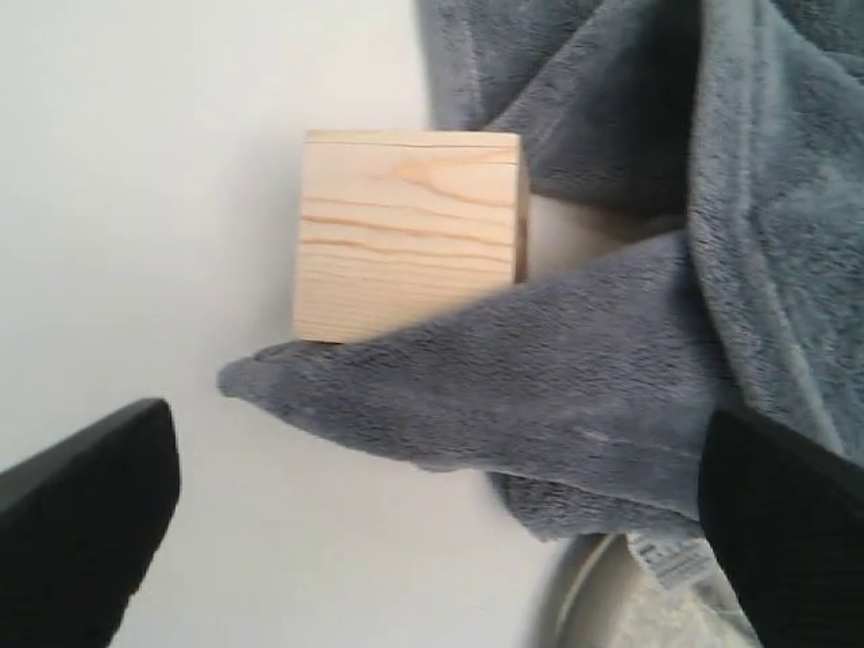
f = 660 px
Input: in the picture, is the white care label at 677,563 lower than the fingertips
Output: yes
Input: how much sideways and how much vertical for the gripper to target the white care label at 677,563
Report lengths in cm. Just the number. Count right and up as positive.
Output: [10.2, -12.8]
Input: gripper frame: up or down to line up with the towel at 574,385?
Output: down
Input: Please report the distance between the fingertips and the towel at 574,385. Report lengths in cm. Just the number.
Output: 11.4
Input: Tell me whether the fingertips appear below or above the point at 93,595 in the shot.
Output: above
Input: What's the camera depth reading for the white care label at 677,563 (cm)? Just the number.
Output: 28.0
